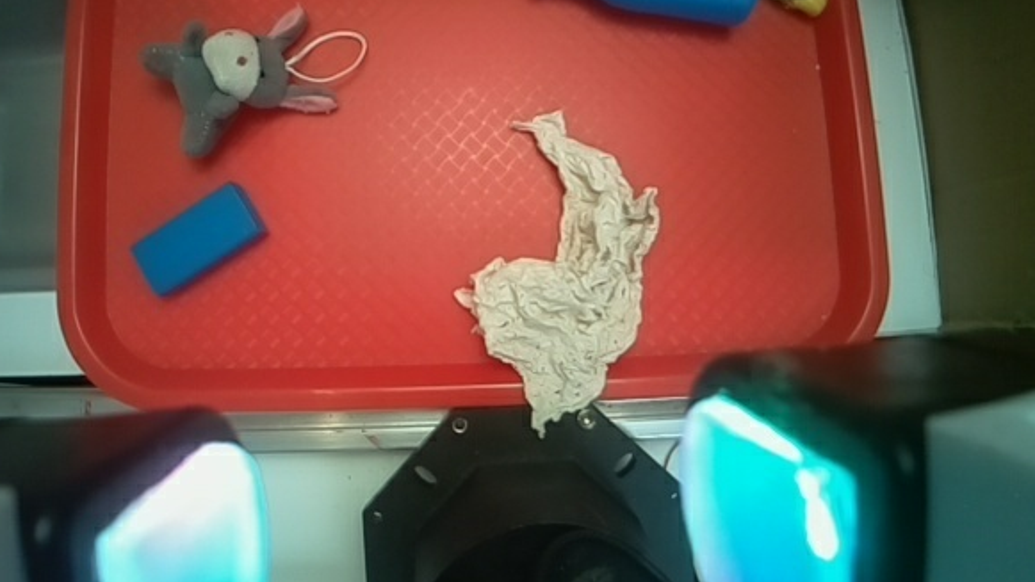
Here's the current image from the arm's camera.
1. What horizontal direction, left or right, takes the grey plush mouse at (232, 75) to the crumpled white cloth at (570, 271) in this picture?
Right
2. Horizontally in the photo, is the path from the crumpled white cloth at (570, 271) to the red tray at (107, 68) to the right or to the left?
Left
3. Which way across the photo must the blue block at (198, 237) be dragged so that it reaches the crumpled white cloth at (570, 271)? Answer right or left.
Right
